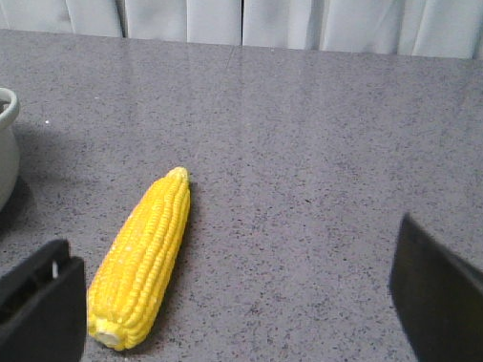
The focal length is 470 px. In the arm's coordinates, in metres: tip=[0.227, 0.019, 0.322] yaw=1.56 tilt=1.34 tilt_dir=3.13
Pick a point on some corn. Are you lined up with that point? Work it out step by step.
Corn: pixel (144, 257)
Going straight down, the gripper lands: below the image
Gap right in the image ≈ -0.068 m
Gap up in the image ≈ 0.158 m
Image right, in the arm's axes = (cos(yaw), sin(yaw)) = (cos(1.56), sin(1.56)) = (0.011, 1.000)
Image up, in the arm's axes = (-sin(yaw), cos(yaw)) = (-1.000, 0.011)
Move = gap right * image right + gap up * image up = -0.068 * (0.011, 1.000) + 0.158 * (-1.000, 0.011) = (-0.159, -0.066) m
New position = tip + move = (0.227, 0.019) + (-0.159, -0.066) = (0.068, -0.047) m
Distance to move = sqrt((-0.159)^2 + (-0.066)^2) = 0.172 m
Lined up (within 0.02 m)? 0.172 >= 0.02, so no
